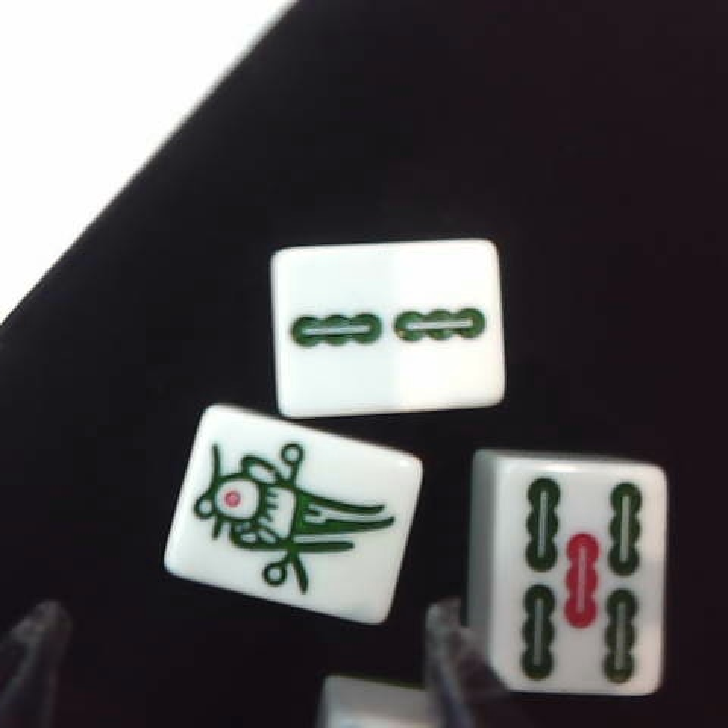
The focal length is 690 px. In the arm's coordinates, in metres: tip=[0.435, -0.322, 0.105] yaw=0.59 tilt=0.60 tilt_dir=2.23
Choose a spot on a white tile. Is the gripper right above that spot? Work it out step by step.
White tile: at (293, 516)
Going straight down, the gripper lands at: (261, 585)
Error right in the picture: about 0.005 m
Error up in the picture: about 0.013 m
Picture right, in the arm's axes = (cos(yaw), sin(yaw)) = (cos(0.59), sin(0.59)) = (0.831, 0.556)
Picture up, in the arm's axes = (-sin(yaw), cos(yaw)) = (-0.556, 0.831)
Move = error right * picture right + error up * picture up = 0.005 * (0.831, 0.556) + 0.013 * (-0.556, 0.831) = (-0.003, 0.014) m
Goal = tip + move = (0.435, -0.322) + (-0.003, 0.014) = (0.432, -0.308) m
Distance to move = sqrt((-0.003)^2 + 0.014^2) = 0.014 m
Lined up (within 0.02 m)? 0.014 < 0.02, so yes
